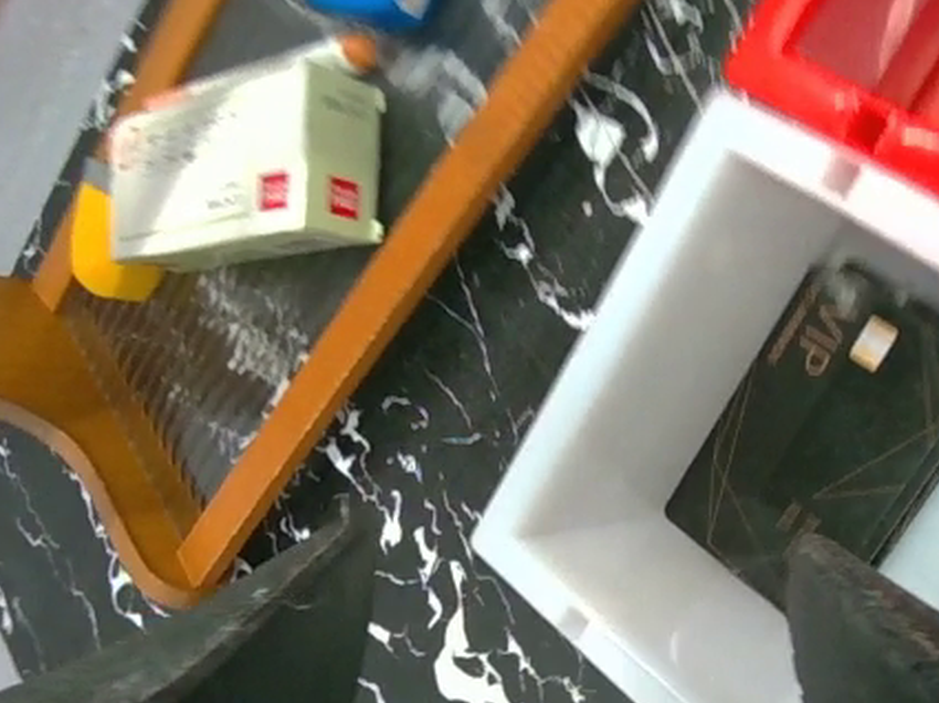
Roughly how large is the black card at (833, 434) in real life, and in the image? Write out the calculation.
Real size ≈ 8.8 cm
Edge pixels: (739, 575), (921, 306)
Apparent size = sqrt((921 - 739)^2 + (575 - 306)^2) = 325 px
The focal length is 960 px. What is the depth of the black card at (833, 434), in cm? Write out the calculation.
Distance = focal length * real size / apparent size = 960 * 8.8 / 325 = 26.0 cm
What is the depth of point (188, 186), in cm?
33.6
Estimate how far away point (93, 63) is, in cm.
44.6
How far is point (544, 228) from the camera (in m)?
0.318
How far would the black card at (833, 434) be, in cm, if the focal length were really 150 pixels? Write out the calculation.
Distance = focal length * real size / apparent size = 150 * 8.8 / 325 = 4.1 cm
